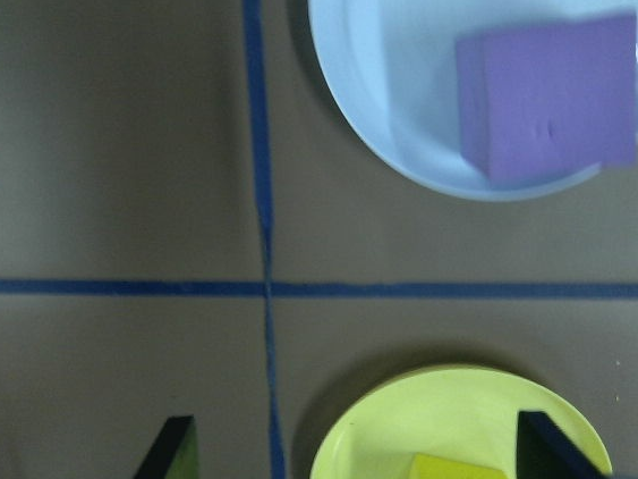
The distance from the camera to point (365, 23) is 0.27 m.
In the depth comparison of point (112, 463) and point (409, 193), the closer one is point (409, 193).
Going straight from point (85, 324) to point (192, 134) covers 0.14 m.
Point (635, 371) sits 0.32 m from the camera.
